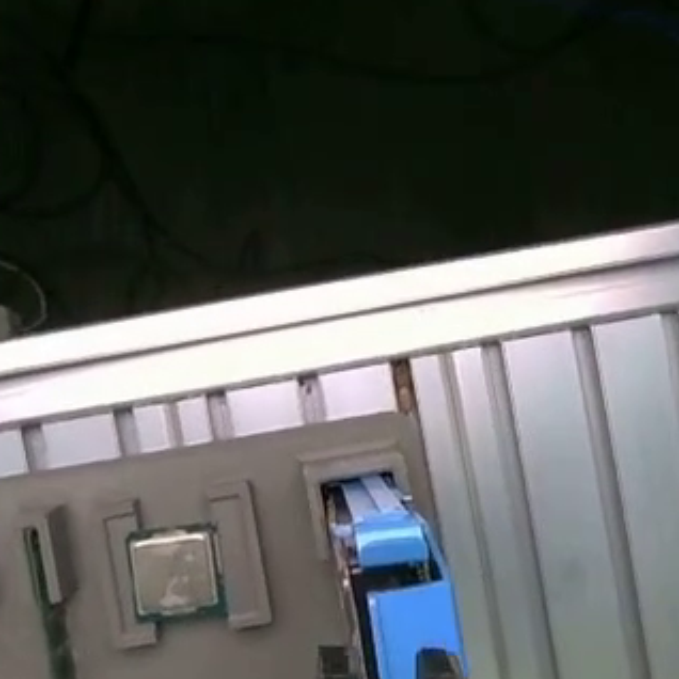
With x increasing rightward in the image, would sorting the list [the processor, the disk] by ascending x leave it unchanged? yes
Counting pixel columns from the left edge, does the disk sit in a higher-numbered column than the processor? yes
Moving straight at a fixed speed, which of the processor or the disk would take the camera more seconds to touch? the processor
